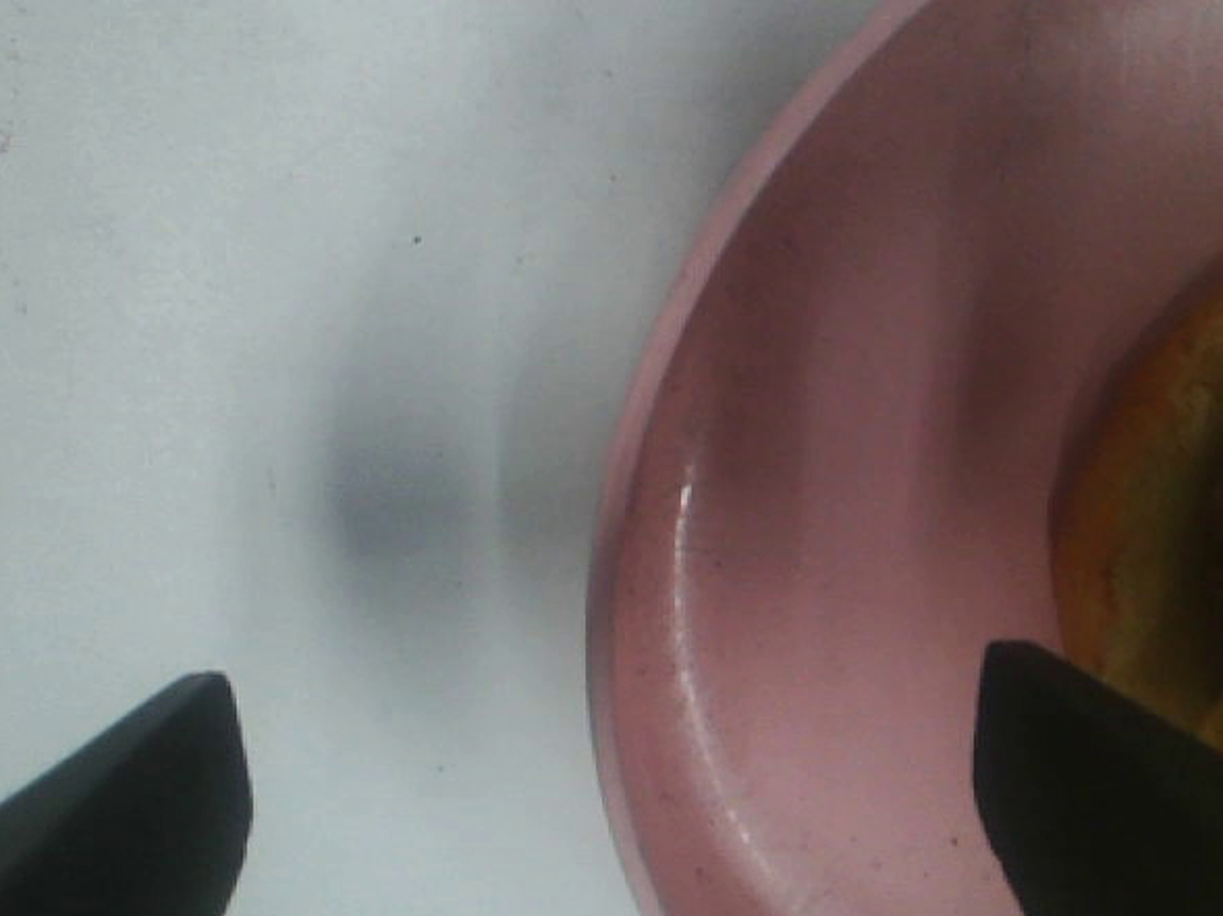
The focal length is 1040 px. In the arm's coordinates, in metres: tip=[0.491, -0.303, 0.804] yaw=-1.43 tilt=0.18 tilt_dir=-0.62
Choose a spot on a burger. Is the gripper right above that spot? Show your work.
Burger: at (1174, 522)
Going straight down, the gripper lands at: (559, 616)
Offset right in the picture ≈ 0.085 m
Offset up in the picture ≈ 0.016 m
Picture right, in the arm's axes = (cos(yaw), sin(yaw)) = (cos(-1.43), sin(-1.43)) = (0.140, -0.990)
Picture up, in the arm's axes = (-sin(yaw), cos(yaw)) = (0.990, 0.140)
Move = offset right * picture right + offset up * picture up = 0.085 * (0.140, -0.990) + 0.016 * (0.990, 0.140) = (0.028, -0.082) m
Target = tip + move = (0.491, -0.303) + (0.028, -0.082) = (0.519, -0.385) m
Distance to move = sqrt(0.028^2 + (-0.082)^2) = 0.087 m
Lined up (within 0.02 m)? 0.087 >= 0.02, so no
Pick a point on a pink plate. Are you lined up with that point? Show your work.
Pink plate: at (841, 522)
Going straight down, the gripper lands at: (559, 616)
Offset right in the picture ≈ 0.040 m
Offset up in the picture ≈ 0.014 m
Picture right, in the arm's axes = (cos(yaw), sin(yaw)) = (cos(-1.43), sin(-1.43)) = (0.140, -0.990)
Picture up, in the arm's axes = (-sin(yaw), cos(yaw)) = (0.990, 0.140)
Move = offset right * picture right + offset up * picture up = 0.040 * (0.140, -0.990) + 0.014 * (0.990, 0.140) = (0.019, -0.038) m
Target = tip + move = (0.491, -0.303) + (0.019, -0.038) = (0.510, -0.341) m
Distance to move = sqrt(0.019^2 + (-0.038)^2) = 0.042 m
Lined up (within 0.02 m)? 0.042 >= 0.02, so no
